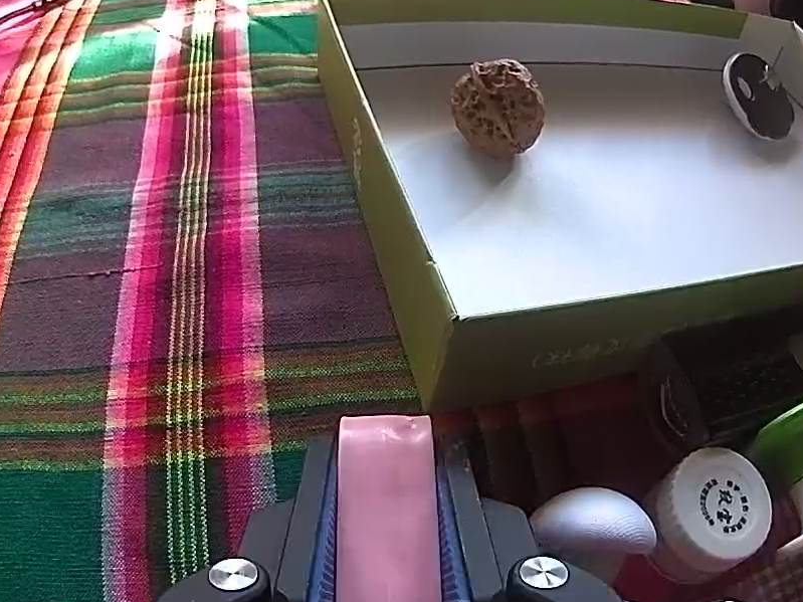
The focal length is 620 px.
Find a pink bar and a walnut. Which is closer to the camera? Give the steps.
Pink bar: pixel (390, 596), depth ≈ 9.4 cm
Walnut: pixel (495, 106), depth ≈ 18.1 cm
Depths: 9.4 < 18.1
Closer: pink bar
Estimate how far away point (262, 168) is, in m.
0.189
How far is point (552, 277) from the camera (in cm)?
16.6
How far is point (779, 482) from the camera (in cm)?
13.2
